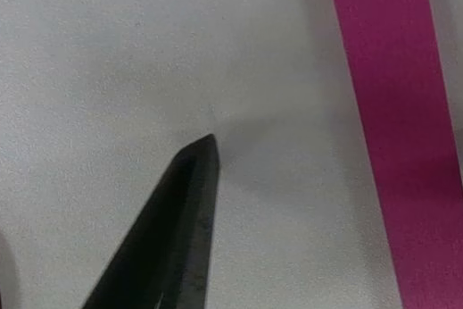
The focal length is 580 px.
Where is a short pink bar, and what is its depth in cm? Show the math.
Position in the image: (409, 156)
Edge pixels: (366, 145), (452, 127)
Size in pixels = sqrt((452 - 366)**2 + (145 - 127)**2) = 88 px
True size ~ 1.8 cm
Depth = focal length * true size / size in pixels = 580 * 1.8 / 88 = 11.9 cm
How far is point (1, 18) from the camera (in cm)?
11.6
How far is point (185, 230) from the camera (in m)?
0.091
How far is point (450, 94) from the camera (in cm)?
12.1
